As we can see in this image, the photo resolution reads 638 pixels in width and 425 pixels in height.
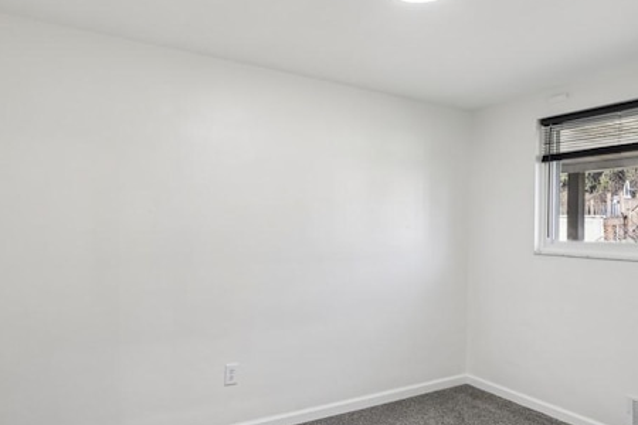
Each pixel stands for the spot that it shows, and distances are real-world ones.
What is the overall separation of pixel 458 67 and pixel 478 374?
8.09 feet

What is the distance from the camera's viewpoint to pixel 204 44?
2.56 meters

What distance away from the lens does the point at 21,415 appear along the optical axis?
215 centimetres

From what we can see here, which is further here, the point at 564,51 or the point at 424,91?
the point at 424,91

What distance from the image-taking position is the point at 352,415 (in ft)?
10.2

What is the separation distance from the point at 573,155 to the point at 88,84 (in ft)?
10.2

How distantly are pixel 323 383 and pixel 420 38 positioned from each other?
7.48 ft

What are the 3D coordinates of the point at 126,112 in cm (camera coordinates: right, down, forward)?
(-106, -54, 246)

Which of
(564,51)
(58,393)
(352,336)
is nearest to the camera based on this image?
(58,393)

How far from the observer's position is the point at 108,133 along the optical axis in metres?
2.41

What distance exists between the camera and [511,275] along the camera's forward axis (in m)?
3.55

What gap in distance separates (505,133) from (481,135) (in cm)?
24

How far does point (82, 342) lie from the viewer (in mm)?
2308

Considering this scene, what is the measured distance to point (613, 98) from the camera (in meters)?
2.98

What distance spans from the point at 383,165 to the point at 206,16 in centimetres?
170

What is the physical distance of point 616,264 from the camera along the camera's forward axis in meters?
2.92

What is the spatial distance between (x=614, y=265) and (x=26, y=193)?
346 centimetres

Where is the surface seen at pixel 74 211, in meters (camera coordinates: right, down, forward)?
(-1.28, 0.00, 2.31)

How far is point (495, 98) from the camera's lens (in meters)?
3.57

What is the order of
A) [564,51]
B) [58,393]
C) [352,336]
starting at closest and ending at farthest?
1. [58,393]
2. [564,51]
3. [352,336]

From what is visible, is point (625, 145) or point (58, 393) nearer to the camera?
point (58, 393)

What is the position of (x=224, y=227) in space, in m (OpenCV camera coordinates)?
(-0.58, 0.10, 2.74)

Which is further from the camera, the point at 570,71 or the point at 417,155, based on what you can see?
the point at 417,155
